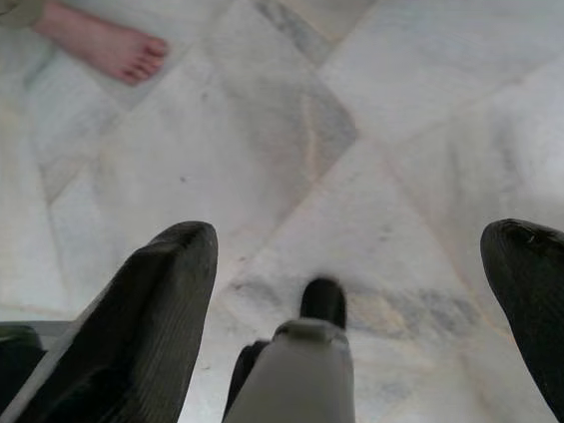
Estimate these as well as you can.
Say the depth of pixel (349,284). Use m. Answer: roughly 0.63 meters
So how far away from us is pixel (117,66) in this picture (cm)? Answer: roughly 69 centimeters
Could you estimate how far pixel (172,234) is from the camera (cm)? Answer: roughly 9 centimeters
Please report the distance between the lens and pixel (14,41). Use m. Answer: roughly 0.79 meters
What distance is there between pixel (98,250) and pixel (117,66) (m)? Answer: roughly 0.32 meters
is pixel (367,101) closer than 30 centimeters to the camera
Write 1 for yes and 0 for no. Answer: 0
